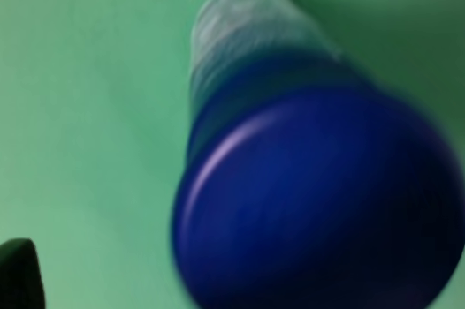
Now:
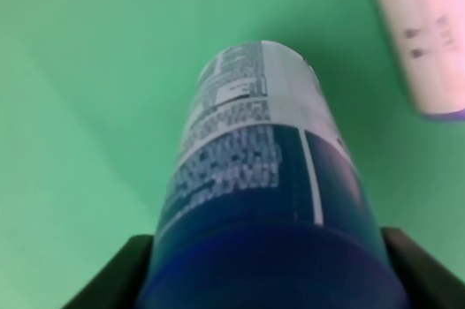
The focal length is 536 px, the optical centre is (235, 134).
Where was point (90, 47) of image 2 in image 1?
out of view
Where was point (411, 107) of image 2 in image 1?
out of view
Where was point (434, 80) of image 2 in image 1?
out of view
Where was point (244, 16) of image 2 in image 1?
out of view
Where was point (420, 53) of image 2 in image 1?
out of view
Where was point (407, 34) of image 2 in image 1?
out of view
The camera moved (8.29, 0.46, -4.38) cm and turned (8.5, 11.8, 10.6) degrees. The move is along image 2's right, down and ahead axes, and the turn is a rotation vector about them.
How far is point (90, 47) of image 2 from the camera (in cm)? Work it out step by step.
In image 1: out of view, so can't triangulate
Estimated depth: about 31.1 cm
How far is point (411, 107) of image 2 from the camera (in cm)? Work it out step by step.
In image 1: out of view, so can't triangulate
Estimated depth: about 38.2 cm
